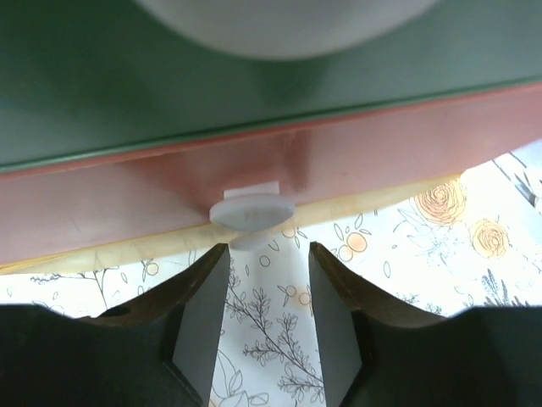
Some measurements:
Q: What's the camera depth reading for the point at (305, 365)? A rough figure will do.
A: 185 mm
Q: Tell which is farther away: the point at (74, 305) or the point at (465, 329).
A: the point at (74, 305)
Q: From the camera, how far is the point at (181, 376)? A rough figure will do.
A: 71 mm
